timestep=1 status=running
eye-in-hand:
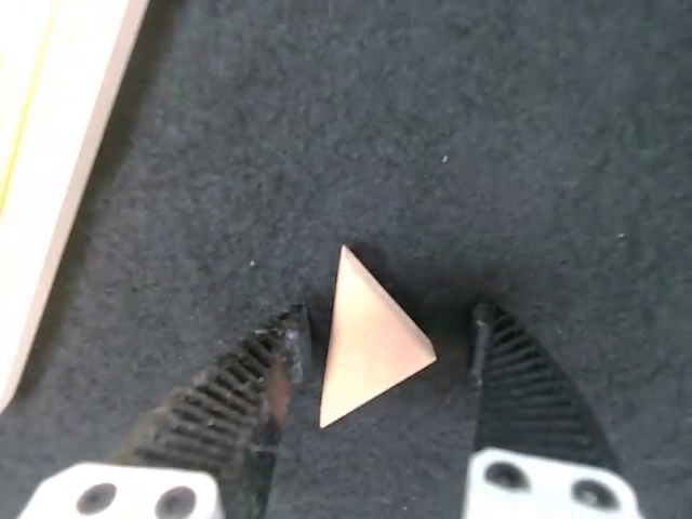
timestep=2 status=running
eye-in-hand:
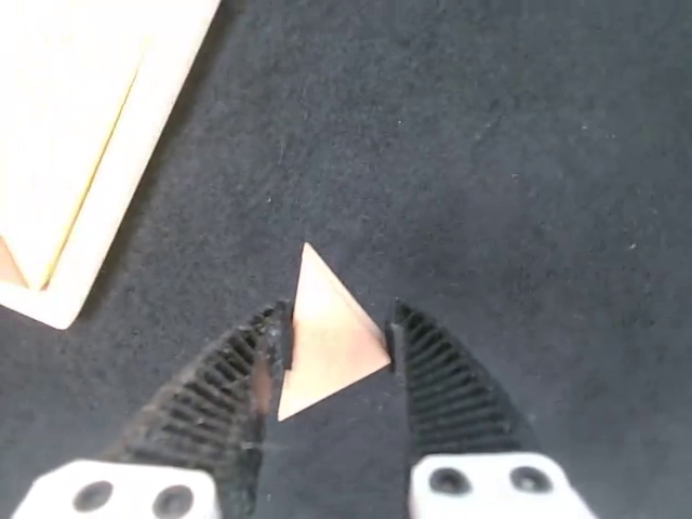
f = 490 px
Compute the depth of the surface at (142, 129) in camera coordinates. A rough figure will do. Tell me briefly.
14 cm.
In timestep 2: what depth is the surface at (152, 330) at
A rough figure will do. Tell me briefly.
I'd estimate 17 cm.
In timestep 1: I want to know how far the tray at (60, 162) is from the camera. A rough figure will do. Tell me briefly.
It's 10 cm away.
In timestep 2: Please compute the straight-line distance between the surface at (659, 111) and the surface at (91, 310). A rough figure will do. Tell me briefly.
Straight line: 20 cm.
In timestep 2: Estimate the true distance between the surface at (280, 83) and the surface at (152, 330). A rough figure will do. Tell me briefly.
The distance is about 10 cm.
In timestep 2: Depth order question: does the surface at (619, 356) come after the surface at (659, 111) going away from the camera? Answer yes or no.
yes
